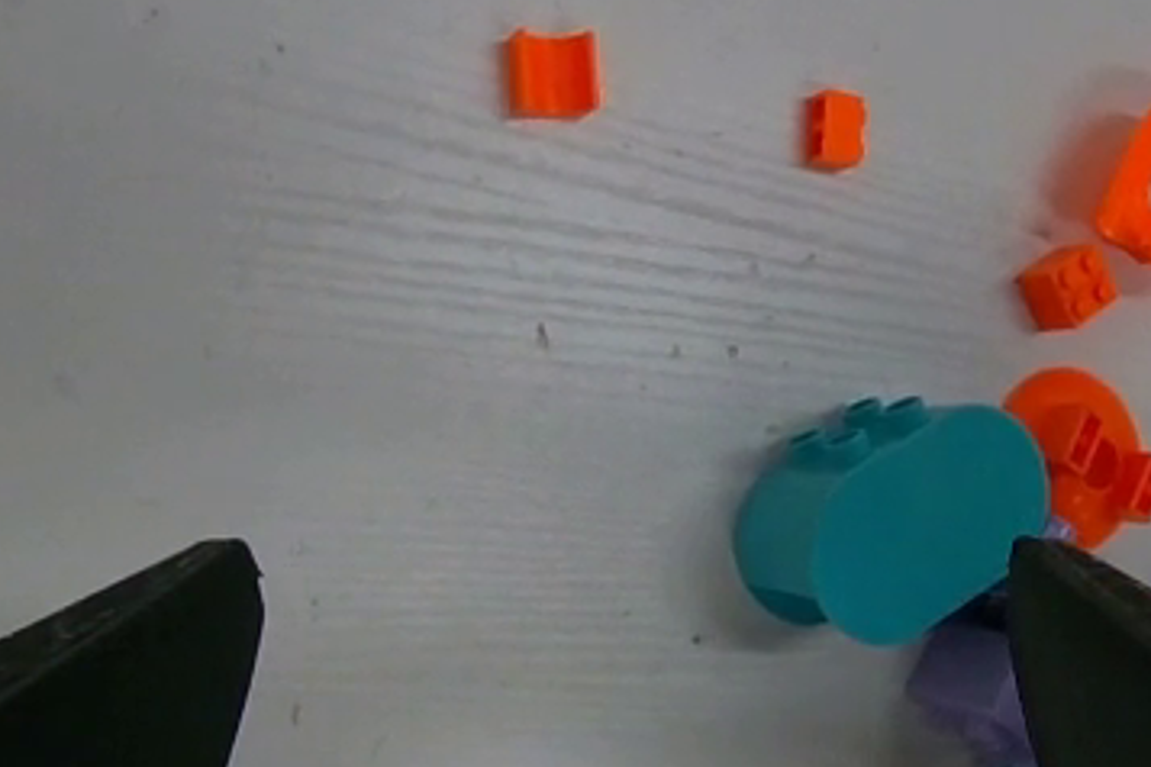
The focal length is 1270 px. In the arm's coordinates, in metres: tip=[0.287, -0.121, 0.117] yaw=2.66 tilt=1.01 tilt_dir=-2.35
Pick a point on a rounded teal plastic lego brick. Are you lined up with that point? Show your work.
Rounded teal plastic lego brick: at (891, 510)
Going straight down, the gripper lands at: (414, 543)
Gap right in the picture ≈ 0.089 m
Gap up in the picture ≈ 0.006 m
Picture right, in the arm's axes = (cos(yaw), sin(yaw)) = (cos(2.66), sin(2.66)) = (-0.886, 0.463)
Picture up, in the arm's axes = (-sin(yaw), cos(yaw)) = (-0.463, -0.886)
Move = gap right × picture right + gap up × picture up = 0.089 × (-0.886, 0.463) + 0.006 × (-0.463, -0.886) = (-0.082, 0.036) m
New position = tip + move = (0.287, -0.121) + (-0.082, 0.036) = (0.205, -0.085) m
Distance to move = √((-0.082)² + 0.036²) = 0.090 m
Lined up (within 0.02 m)? 0.090 ≥ 0.02, so no
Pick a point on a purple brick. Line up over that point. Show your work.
Purple brick: at (962, 684)
Going straight down, the gripper lands at: (414, 543)
Gap right in the picture ≈ 0.118 m
Gap up in the picture ≈ -0.033 m
Picture right, in the arm's axes = (cos(yaw), sin(yaw)) = (cos(2.66), sin(2.66)) = (-0.886, 0.463)
Picture up, in the arm's axes = (-sin(yaw), cos(yaw)) = (-0.463, -0.886)
Move = gap right × picture right + gap up × picture up = 0.118 × (-0.886, 0.463) + (-0.033) × (-0.463, -0.886) = (-0.089, 0.084) m
New position = tip + move = (0.287, -0.121) + (-0.089, 0.084) = (0.198, -0.037) m
Distance to move = √((-0.089)² + 0.084²) = 0.122 m
Already lined up (within 0.02 m)? 0.122 ≥ 0.02, so no
